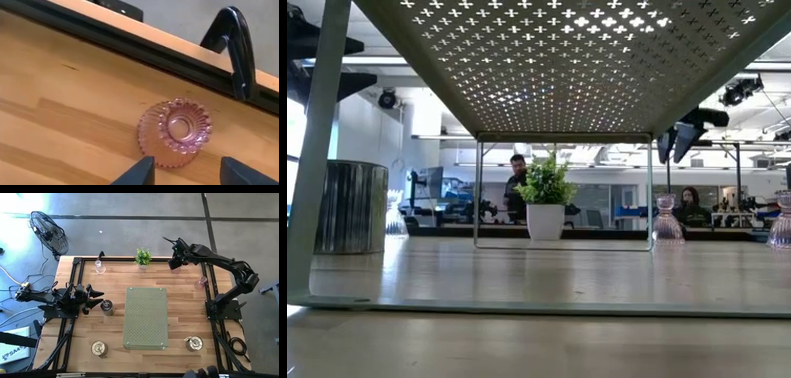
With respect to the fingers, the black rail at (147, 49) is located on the left.
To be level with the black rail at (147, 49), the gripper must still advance 161mm.
